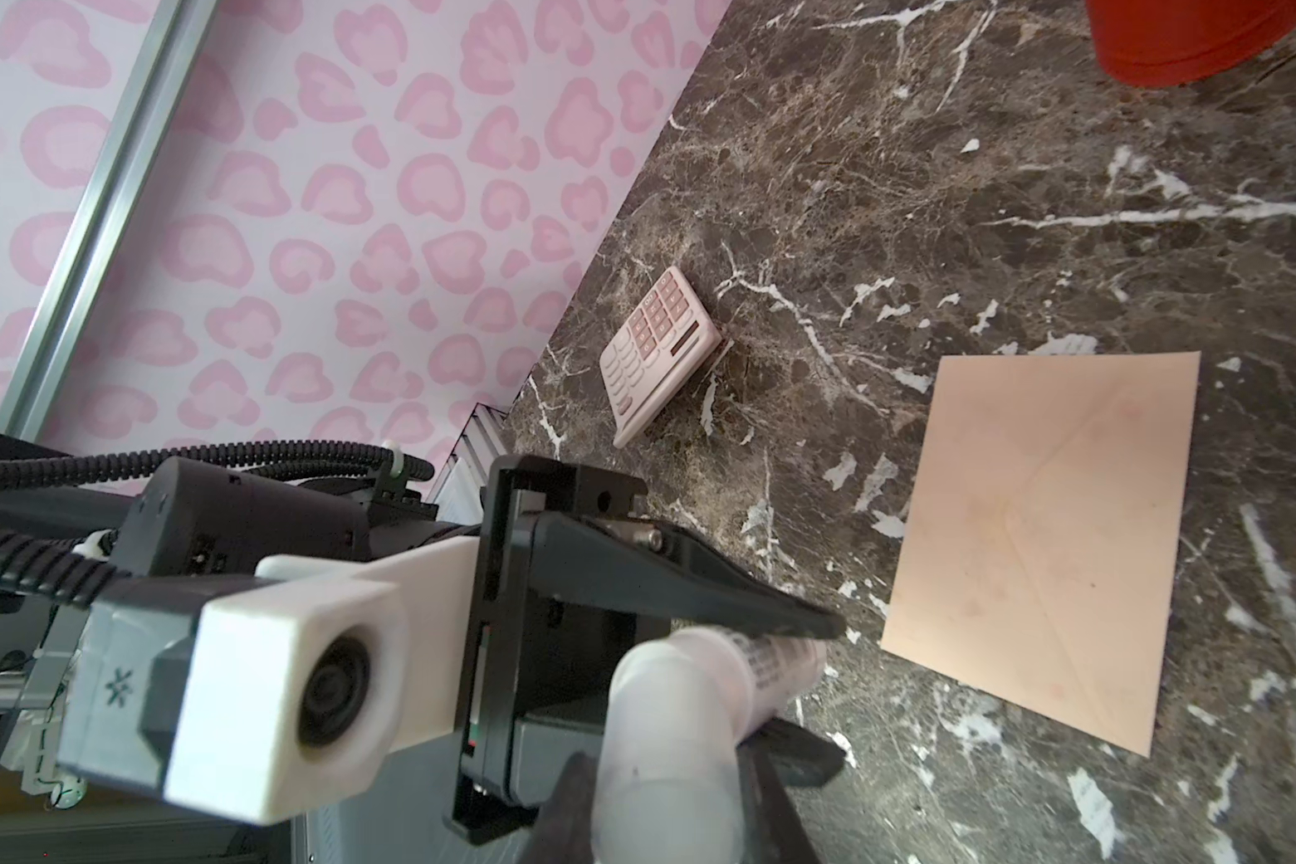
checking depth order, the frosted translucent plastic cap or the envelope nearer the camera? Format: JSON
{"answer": "frosted translucent plastic cap"}

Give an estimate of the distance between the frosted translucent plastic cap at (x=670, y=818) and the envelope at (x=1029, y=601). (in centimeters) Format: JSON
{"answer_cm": 25}

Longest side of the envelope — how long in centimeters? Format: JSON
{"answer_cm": 16}

